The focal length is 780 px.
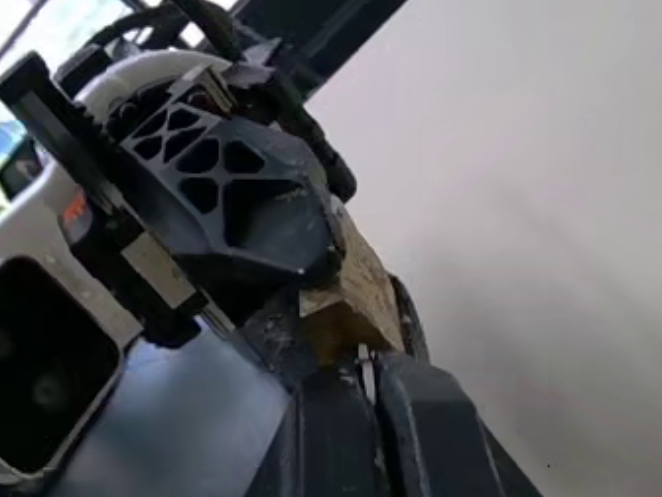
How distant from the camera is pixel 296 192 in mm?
119

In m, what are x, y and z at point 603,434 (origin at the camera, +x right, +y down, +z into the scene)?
(0.088, 0.061, 0.252)

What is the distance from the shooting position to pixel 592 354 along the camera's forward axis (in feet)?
0.912

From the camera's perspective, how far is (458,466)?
0.068m

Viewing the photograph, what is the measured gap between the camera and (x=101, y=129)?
6.42 inches

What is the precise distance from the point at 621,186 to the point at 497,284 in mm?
64

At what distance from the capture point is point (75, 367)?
7.40 inches

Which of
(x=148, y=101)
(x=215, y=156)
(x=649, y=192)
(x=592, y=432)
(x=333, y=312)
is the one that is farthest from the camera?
(x=649, y=192)

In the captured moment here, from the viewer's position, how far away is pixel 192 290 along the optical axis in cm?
18.1

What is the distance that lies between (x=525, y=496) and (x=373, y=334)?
0.036 meters

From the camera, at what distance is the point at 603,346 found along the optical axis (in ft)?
0.909

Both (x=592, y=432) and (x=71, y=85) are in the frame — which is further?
(x=592, y=432)

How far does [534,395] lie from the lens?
11.18 inches

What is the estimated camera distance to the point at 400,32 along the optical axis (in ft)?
2.130

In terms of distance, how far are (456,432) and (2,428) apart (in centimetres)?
13.7

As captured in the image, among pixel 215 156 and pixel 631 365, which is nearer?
pixel 215 156

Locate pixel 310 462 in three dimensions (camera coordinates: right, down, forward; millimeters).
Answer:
(-2, 19, 69)

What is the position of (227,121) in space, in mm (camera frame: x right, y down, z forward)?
(-18, -22, 136)

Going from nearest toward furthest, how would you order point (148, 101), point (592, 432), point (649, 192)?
point (148, 101) < point (592, 432) < point (649, 192)

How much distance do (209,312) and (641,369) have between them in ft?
0.499

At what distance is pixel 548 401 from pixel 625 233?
0.076 m

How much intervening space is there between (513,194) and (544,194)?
0.069 ft

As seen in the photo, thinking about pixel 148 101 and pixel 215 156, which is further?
pixel 148 101
